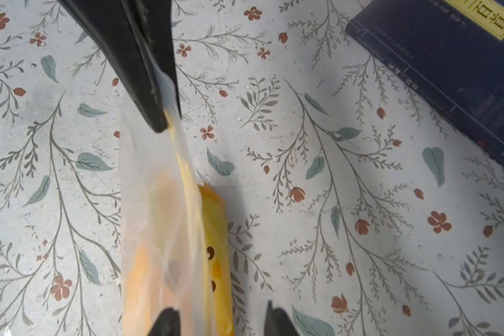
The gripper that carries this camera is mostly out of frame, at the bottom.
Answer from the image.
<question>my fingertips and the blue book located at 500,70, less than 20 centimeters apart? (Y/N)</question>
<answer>N.</answer>
